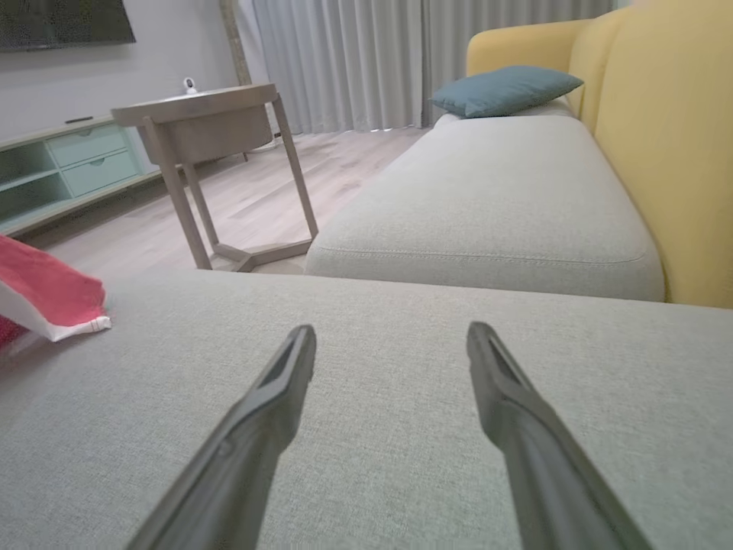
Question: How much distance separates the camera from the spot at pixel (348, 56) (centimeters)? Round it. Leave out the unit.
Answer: 358

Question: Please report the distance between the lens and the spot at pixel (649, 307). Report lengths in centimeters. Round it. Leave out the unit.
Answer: 33

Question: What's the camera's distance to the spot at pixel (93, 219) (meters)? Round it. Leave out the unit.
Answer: 2.29

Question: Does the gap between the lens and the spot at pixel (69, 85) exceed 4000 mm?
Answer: No

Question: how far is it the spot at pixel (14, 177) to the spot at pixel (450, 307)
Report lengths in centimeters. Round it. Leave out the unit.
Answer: 246

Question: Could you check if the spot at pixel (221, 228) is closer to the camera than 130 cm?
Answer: No

